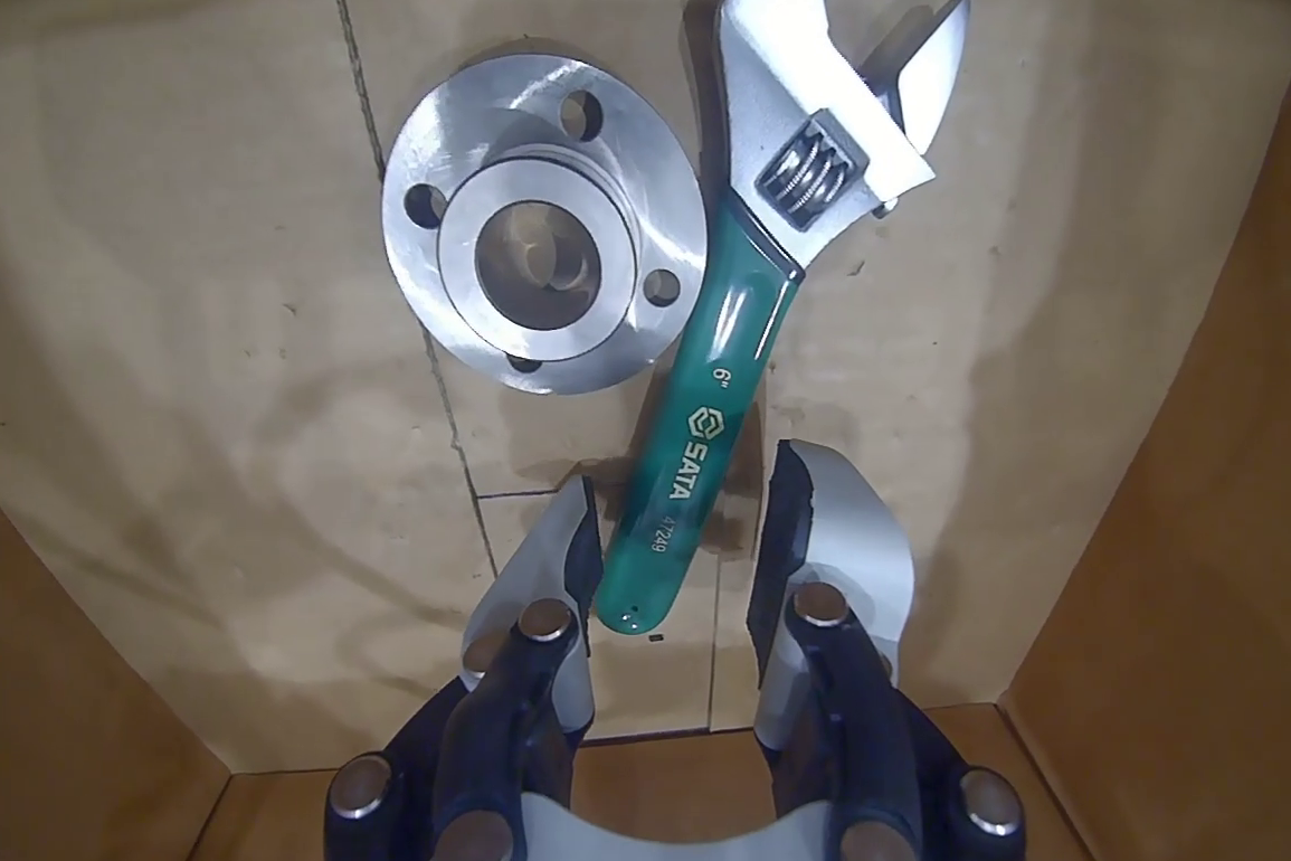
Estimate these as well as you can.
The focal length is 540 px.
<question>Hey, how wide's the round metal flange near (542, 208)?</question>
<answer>Something like 5.2 cm.</answer>
